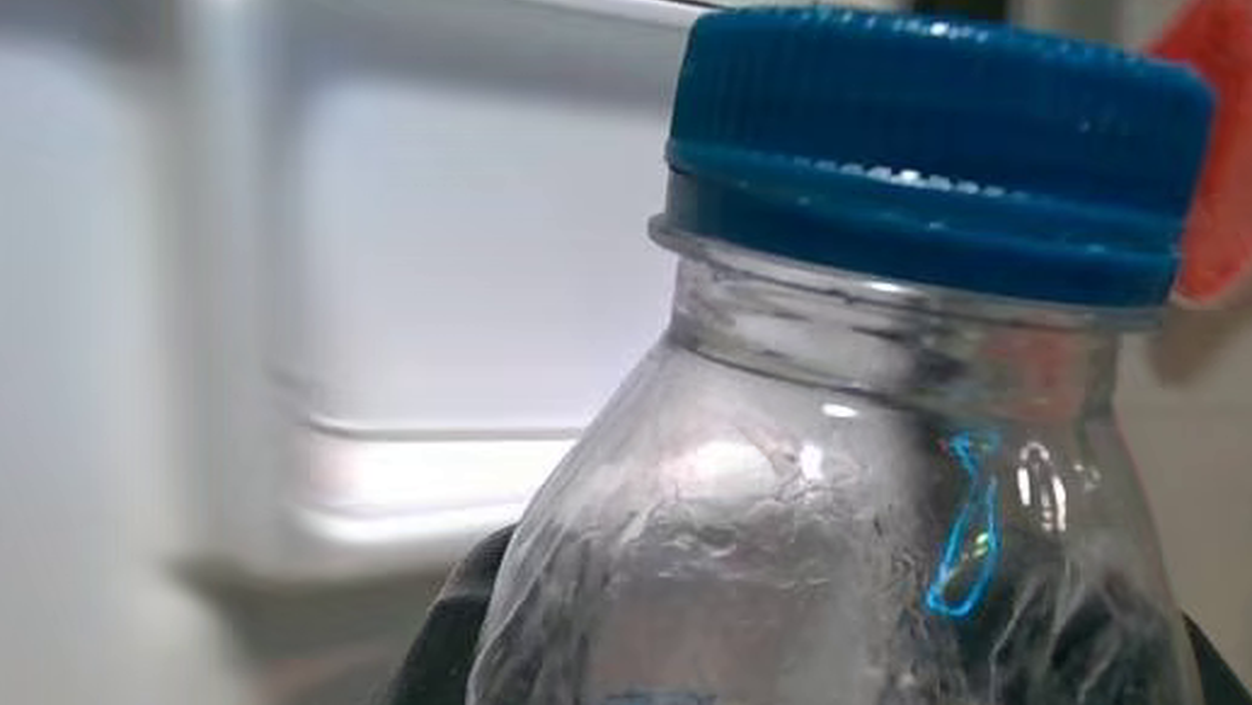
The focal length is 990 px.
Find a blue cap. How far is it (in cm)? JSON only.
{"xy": [943, 151], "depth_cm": 5.8}
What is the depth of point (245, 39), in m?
0.223
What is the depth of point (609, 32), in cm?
27.7
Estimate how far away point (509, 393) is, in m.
0.284
